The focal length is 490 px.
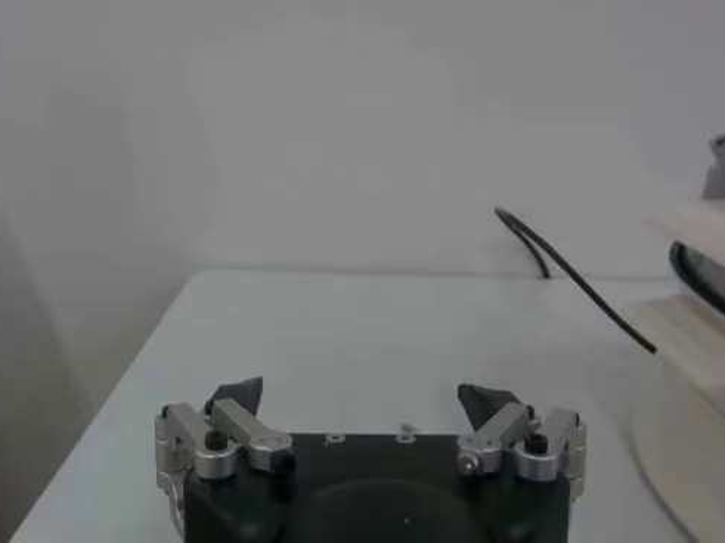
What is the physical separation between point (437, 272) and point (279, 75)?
30.6 centimetres

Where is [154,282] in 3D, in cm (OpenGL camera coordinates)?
(-27.0, -1.4, -61.4)

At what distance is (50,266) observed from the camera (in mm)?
592

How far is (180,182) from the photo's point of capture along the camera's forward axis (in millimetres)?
562

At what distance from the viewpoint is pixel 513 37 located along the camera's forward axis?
0.505 m

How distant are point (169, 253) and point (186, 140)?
0.471 feet

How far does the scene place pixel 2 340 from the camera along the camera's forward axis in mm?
629

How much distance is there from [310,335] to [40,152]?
37.6 centimetres

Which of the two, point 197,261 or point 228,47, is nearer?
point 228,47

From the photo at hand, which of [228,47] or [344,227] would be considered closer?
[228,47]

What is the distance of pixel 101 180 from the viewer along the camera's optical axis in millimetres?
553

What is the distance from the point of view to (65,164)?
54.1 centimetres

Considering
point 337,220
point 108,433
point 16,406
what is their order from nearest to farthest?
point 108,433 < point 337,220 < point 16,406

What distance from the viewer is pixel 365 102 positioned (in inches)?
21.06

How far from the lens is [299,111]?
53.6 cm

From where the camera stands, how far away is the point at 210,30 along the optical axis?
49.3cm

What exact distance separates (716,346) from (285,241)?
17.67 inches

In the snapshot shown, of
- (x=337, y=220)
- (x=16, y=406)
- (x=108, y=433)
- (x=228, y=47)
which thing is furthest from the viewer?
(x=16, y=406)

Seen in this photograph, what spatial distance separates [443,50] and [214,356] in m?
0.388

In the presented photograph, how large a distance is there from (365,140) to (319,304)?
19.4 cm

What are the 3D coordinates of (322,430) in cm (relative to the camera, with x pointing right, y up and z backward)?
(-3.1, -12.3, -37.4)

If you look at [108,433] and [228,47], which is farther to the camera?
[228,47]

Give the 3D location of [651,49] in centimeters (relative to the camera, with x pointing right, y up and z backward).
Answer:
(29.8, 22.9, -51.4)
